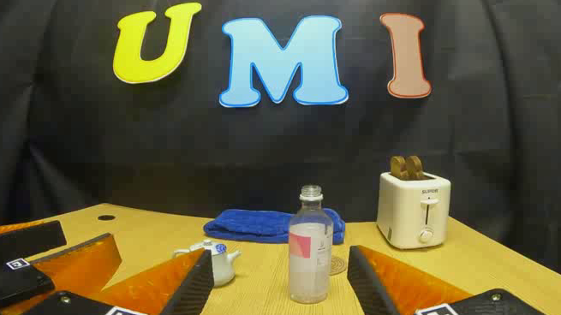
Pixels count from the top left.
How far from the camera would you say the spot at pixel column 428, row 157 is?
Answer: About 67.1 centimeters.
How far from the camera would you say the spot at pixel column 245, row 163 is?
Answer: About 68.9 centimeters.
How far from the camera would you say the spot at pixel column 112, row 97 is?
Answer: About 70.1 centimeters.
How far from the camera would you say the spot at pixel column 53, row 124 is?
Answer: About 66.4 centimeters.
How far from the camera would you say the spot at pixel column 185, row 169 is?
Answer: About 70.0 centimeters.
